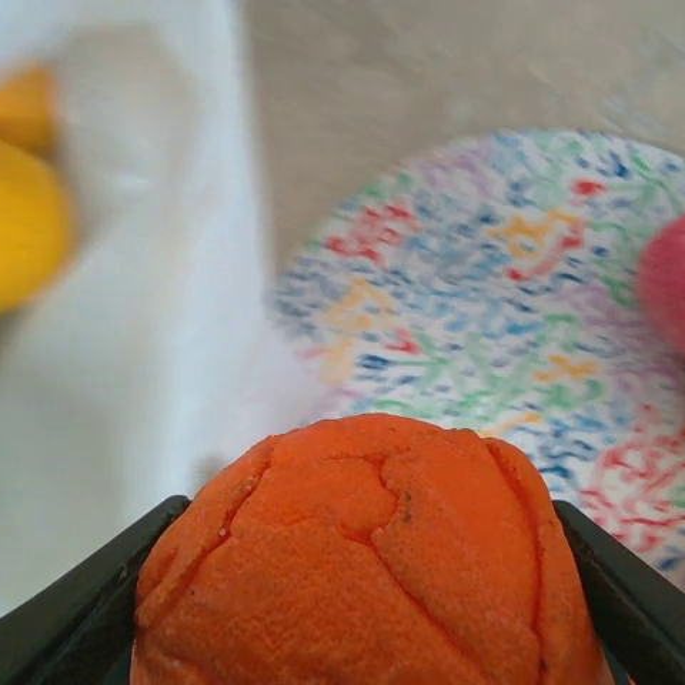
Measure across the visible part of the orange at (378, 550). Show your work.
Actual span ~ 5.8 cm
Edge pixels: (153, 550), (568, 550)
Apparent span = 568 - 153 = 415 px
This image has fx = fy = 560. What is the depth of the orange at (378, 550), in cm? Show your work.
Depth = focal length * actual span / apparent span = 560 * 5.8 / 415 = 7.8 cm
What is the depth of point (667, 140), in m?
0.255
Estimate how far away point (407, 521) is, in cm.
7.3
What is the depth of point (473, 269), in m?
0.247
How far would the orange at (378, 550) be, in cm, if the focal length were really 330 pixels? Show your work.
Depth = focal length * actual span / apparent span = 330 * 5.8 / 415 = 4.6 cm
